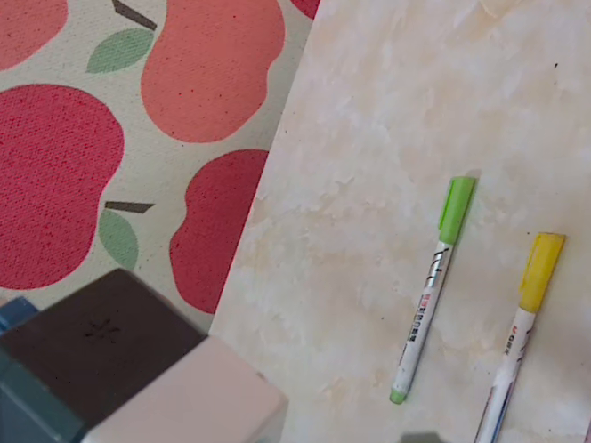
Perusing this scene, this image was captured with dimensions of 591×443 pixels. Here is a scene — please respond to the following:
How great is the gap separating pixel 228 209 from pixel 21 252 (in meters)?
0.197

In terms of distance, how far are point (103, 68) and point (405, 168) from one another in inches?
13.09

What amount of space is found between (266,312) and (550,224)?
314 millimetres

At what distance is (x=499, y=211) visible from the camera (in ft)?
1.115

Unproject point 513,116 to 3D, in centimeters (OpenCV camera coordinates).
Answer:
(13.5, -6.1, 34.5)

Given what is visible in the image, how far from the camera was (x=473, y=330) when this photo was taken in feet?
1.116

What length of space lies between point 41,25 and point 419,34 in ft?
1.136

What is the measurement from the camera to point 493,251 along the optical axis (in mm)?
339

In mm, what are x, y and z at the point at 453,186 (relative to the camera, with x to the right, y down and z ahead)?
(102, -21, 364)

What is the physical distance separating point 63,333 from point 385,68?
40.2 cm

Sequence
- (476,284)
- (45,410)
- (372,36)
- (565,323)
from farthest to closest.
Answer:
(372,36) → (476,284) → (565,323) → (45,410)

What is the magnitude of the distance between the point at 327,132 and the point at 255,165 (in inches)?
6.98

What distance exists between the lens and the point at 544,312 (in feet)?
0.983

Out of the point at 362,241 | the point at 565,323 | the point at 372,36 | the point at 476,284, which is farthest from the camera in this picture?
the point at 372,36

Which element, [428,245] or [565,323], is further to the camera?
[428,245]

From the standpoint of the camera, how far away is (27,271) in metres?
0.639

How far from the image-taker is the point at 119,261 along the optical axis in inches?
26.46

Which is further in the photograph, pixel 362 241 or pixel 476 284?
pixel 362 241

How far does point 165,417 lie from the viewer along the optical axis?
4.33 inches

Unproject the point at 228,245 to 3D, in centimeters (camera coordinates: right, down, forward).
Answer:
(-6.8, 2.4, 71.5)

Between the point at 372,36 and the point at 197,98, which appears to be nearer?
the point at 372,36

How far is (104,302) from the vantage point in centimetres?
12.4

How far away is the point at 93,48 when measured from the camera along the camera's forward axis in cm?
60.5
